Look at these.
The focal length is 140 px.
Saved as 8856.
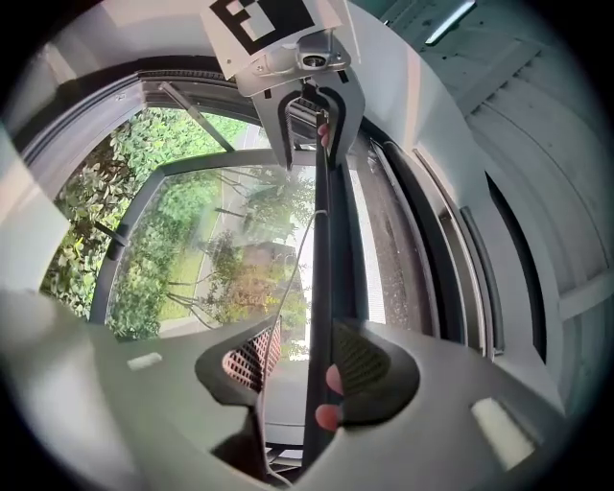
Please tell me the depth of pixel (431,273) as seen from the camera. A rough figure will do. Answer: 19 centimetres
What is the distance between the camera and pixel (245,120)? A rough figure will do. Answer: 32 centimetres
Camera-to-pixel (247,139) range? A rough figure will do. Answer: 37 centimetres
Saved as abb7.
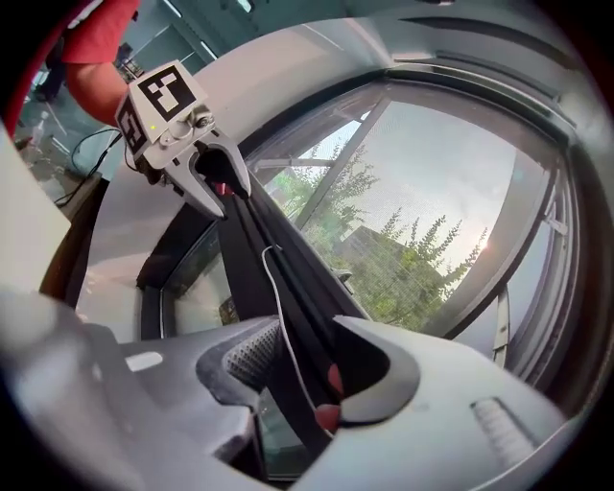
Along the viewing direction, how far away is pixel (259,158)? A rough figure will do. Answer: 39 centimetres
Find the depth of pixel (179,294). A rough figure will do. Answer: 60 centimetres
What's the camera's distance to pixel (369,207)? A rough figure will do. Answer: 48 centimetres
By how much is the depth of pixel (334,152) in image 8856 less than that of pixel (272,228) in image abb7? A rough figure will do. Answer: 5 centimetres
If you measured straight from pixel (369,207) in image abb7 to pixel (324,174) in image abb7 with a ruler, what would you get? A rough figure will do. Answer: 24 centimetres
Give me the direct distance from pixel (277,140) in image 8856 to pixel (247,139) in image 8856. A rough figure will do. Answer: 35 centimetres
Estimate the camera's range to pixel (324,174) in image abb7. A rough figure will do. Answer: 57 centimetres
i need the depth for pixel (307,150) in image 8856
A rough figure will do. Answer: 40 centimetres
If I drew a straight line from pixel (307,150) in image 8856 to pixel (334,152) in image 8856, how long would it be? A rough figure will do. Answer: 31 centimetres
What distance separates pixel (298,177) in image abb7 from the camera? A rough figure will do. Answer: 53 centimetres
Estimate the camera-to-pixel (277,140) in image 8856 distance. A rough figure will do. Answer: 14 centimetres
